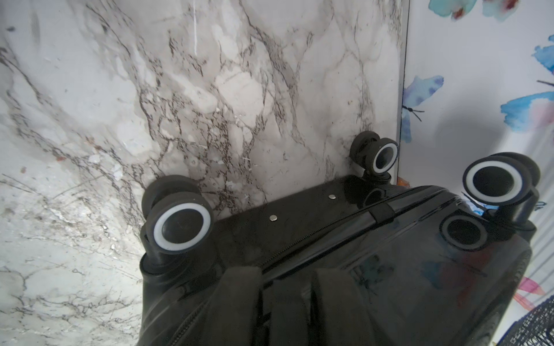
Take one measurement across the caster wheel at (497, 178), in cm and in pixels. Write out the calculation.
Physical size ≈ 4.4 cm
Edge pixels: (494, 155), (501, 205)
Size in the image = √((501 - 494)² + (205 - 155)²) = 50 px
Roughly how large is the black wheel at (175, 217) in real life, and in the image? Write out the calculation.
Physical size ≈ 4.2 cm
Edge pixels: (165, 197), (192, 248)
Size in the image = √((192 - 165)² + (248 - 197)²) = 58 px
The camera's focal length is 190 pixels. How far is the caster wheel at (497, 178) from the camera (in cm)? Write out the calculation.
Distance = focal length · physical size / size in the image = 190 · 4.4 / 50 = 16.7 cm
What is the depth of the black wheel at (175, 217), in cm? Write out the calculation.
Distance = focal length · physical size / size in the image = 190 · 4.2 / 58 = 13.8 cm
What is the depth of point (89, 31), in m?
0.13
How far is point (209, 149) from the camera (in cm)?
20.3
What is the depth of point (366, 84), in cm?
28.1
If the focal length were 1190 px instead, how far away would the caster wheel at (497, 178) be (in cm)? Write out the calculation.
Distance = focal length · physical size / size in the image = 1190 · 4.4 / 50 = 104.7 cm
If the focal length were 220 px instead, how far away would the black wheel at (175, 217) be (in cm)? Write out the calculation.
Distance = focal length · physical size / size in the image = 220 · 4.2 / 58 = 15.9 cm
